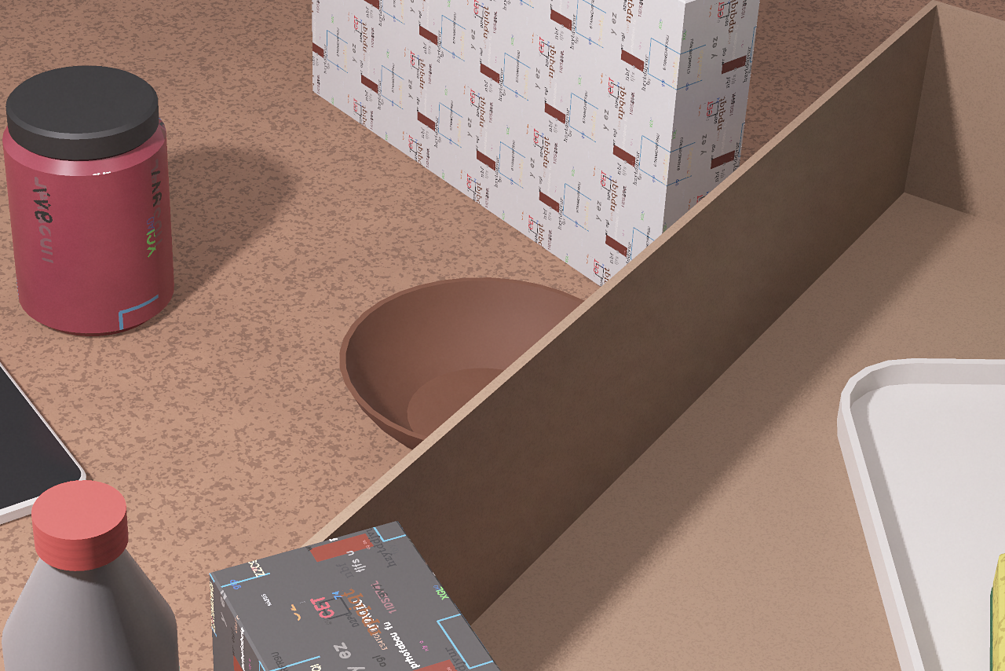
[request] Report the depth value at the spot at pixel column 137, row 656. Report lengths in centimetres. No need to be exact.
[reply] about 70 centimetres
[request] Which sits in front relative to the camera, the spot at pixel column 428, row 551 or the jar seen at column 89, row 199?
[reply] the spot at pixel column 428, row 551
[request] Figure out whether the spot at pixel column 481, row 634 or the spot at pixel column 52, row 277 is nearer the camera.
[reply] the spot at pixel column 481, row 634
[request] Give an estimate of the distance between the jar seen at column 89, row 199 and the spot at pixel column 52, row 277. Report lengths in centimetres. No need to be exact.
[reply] about 5 centimetres
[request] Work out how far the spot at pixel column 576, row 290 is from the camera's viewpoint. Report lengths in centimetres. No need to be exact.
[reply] about 113 centimetres
